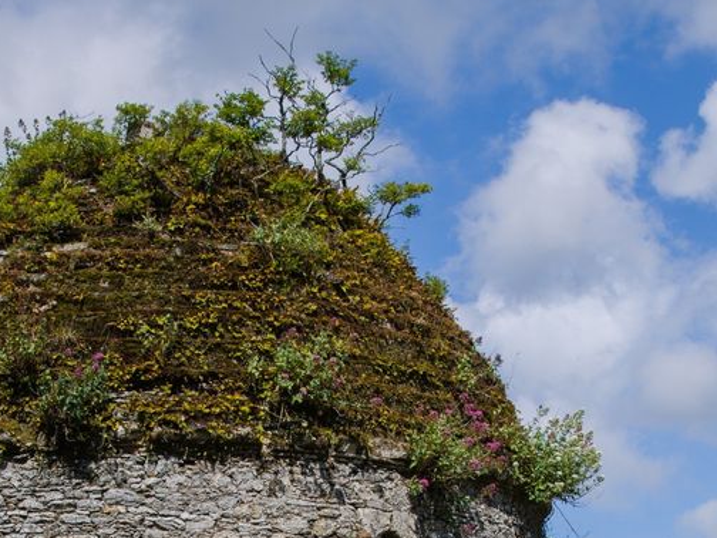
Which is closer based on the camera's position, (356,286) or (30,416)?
(30,416)

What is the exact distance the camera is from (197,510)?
39.4ft

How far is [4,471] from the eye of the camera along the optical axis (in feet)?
39.9

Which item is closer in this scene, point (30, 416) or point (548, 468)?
point (30, 416)

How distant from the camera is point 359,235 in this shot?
16.9 metres

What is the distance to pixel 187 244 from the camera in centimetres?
1484

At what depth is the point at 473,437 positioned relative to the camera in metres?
14.4

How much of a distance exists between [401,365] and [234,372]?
256 centimetres

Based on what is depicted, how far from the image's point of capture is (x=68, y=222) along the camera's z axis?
49.5 feet

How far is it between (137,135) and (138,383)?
5.97m

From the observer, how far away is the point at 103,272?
1419 centimetres

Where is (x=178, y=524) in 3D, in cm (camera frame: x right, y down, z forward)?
(-193, 273, 1191)

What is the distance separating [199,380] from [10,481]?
2365 millimetres

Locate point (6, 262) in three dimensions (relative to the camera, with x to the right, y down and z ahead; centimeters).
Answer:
(-464, -9, 1470)

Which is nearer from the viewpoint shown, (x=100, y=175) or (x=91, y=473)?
(x=91, y=473)

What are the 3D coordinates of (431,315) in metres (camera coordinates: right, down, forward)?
(1.05, 0.66, 16.10)

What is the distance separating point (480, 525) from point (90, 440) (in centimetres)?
493

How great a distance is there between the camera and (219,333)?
1354 centimetres

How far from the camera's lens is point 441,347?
15.5m

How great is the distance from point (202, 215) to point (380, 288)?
268 cm

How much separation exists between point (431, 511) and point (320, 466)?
1570 millimetres
